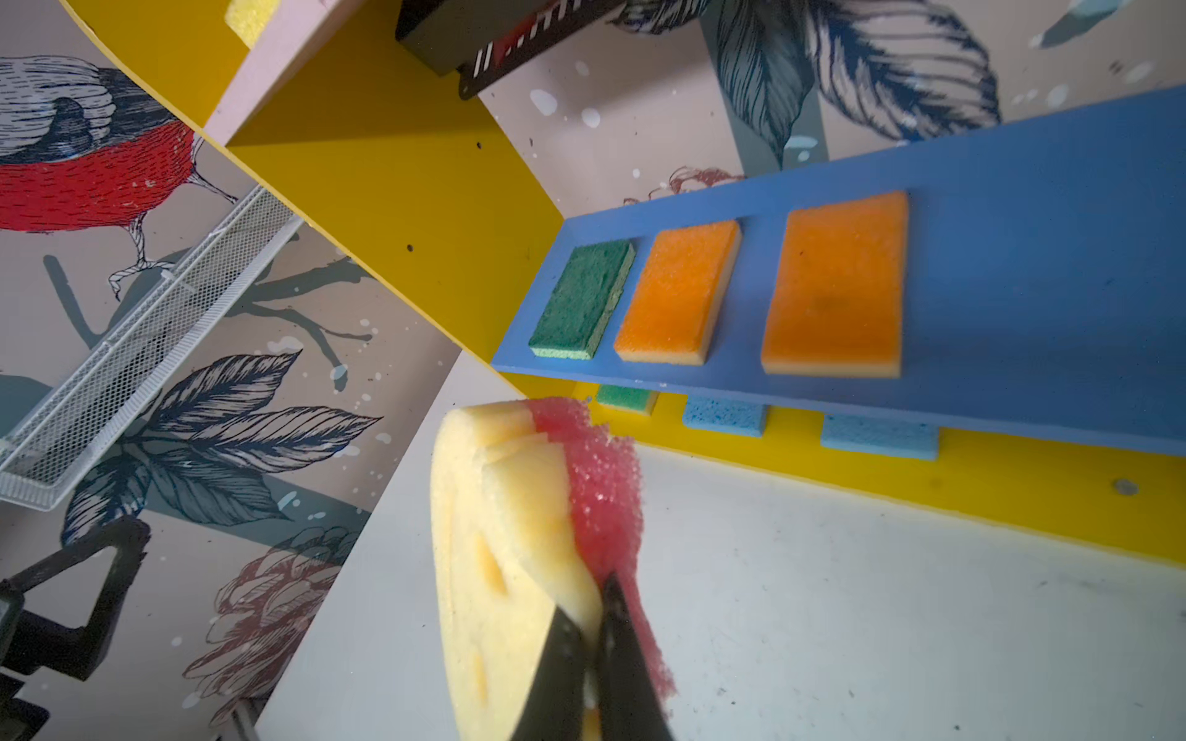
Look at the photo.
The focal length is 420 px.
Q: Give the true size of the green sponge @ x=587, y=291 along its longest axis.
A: 121 millimeters
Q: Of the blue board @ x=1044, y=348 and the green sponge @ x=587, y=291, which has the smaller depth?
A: the blue board
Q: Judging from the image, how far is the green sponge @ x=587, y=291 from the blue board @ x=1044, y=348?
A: 292 millimeters
